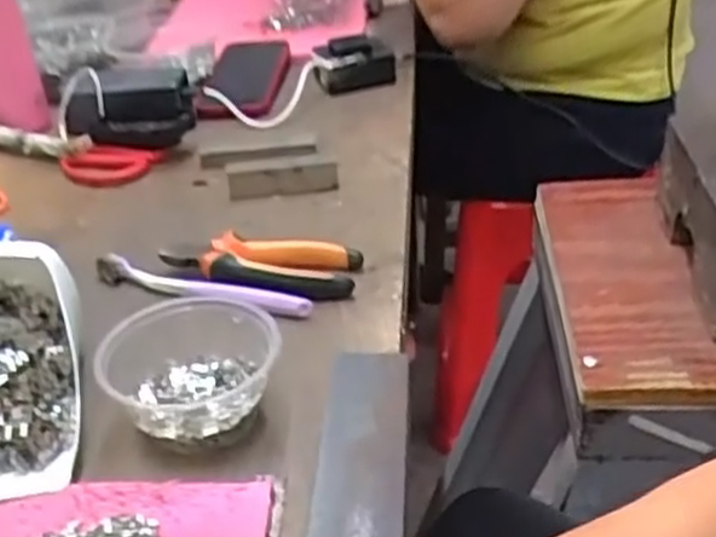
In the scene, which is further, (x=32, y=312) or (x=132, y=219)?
(x=132, y=219)

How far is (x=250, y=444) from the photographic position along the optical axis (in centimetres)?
50.4

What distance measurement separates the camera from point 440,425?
1.52 metres

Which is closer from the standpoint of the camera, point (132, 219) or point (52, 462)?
point (52, 462)

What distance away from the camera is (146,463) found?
0.49 m

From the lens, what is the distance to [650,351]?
609mm

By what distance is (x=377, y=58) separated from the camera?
959 mm

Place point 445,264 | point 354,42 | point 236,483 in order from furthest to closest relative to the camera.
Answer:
point 445,264, point 354,42, point 236,483

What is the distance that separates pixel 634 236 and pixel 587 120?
49.2 cm

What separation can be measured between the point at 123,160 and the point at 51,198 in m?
0.08

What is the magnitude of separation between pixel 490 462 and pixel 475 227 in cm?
61.2

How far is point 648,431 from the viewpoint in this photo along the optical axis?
596mm

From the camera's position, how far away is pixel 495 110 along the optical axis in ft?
3.86

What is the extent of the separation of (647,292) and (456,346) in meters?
0.86

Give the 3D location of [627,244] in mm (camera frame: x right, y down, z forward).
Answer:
(219, -17, 740)

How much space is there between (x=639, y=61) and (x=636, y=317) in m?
0.62

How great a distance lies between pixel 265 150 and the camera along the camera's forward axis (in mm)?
826

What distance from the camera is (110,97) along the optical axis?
0.89 m

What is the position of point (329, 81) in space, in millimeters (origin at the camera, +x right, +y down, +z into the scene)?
(-32, -198, 963)

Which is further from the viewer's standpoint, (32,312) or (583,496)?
(583,496)

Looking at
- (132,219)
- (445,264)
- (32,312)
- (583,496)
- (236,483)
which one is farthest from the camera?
(445,264)

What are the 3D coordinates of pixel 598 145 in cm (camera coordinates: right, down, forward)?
(31.8, -16.0, 121.9)

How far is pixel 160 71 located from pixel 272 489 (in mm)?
607
